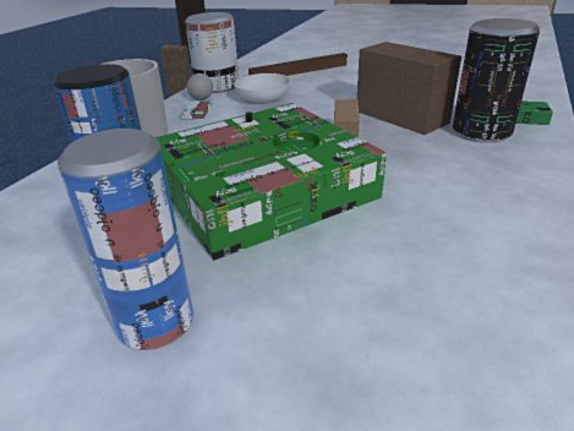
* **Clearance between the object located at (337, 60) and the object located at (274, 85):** 5 centimeters
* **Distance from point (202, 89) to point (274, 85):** 11 centimeters
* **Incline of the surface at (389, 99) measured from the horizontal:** 90 deg
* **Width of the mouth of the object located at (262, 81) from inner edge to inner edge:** 8 centimeters
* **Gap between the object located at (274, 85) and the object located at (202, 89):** 4 centimeters
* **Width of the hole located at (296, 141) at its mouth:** 5 centimeters
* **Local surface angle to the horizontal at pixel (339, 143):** 0 deg
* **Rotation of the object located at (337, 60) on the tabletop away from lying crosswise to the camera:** 23 deg
